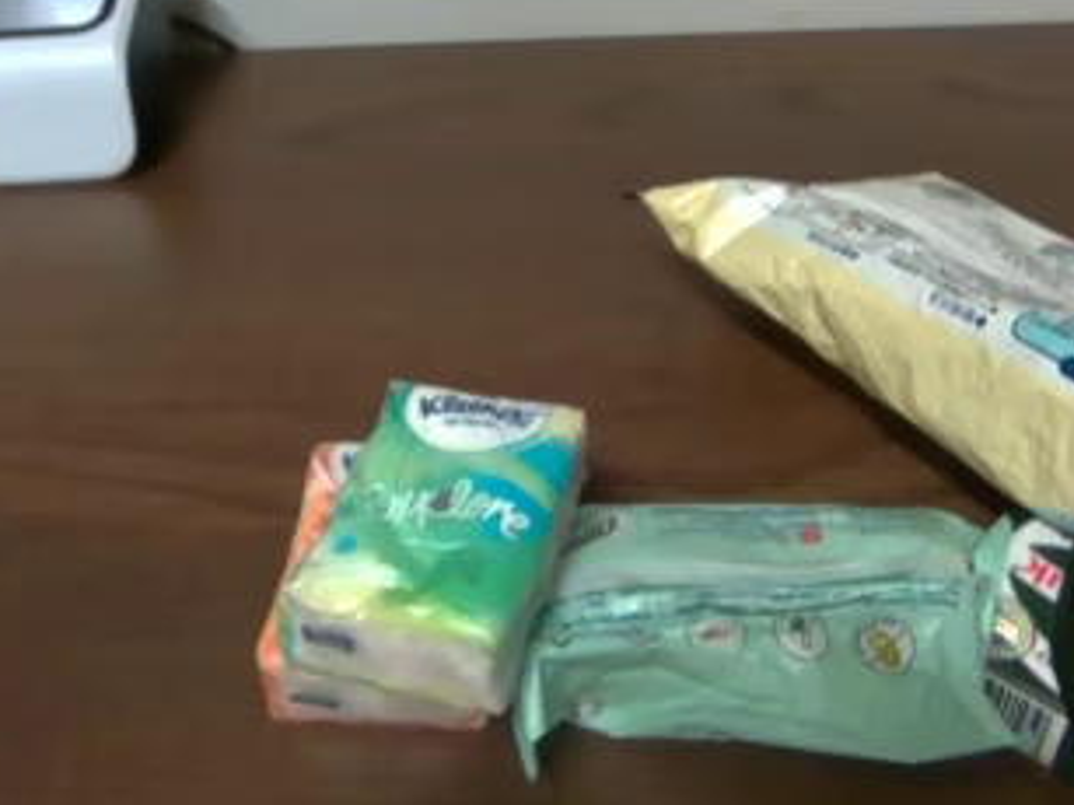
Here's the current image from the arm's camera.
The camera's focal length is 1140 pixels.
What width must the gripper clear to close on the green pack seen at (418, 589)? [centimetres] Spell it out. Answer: five centimetres
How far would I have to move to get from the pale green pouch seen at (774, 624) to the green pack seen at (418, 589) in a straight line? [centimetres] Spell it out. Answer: eight centimetres
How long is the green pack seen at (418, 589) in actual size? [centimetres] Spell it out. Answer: seven centimetres
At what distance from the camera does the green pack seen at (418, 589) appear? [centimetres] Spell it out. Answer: twenty-four centimetres
